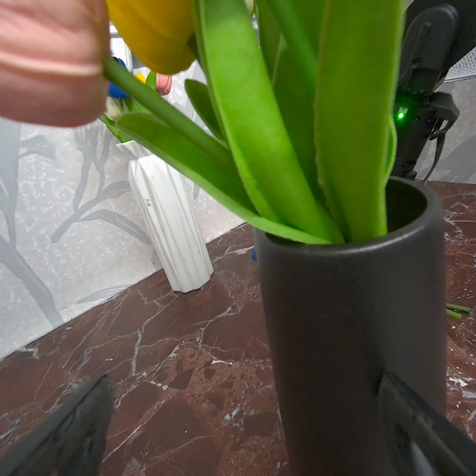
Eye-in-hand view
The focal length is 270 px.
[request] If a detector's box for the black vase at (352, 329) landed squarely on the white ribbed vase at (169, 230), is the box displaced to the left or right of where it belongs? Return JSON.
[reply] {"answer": "left"}
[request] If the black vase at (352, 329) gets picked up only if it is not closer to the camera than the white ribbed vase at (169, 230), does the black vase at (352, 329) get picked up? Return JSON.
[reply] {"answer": "no"}
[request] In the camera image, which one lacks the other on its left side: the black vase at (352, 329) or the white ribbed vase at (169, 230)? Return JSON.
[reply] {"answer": "the white ribbed vase"}
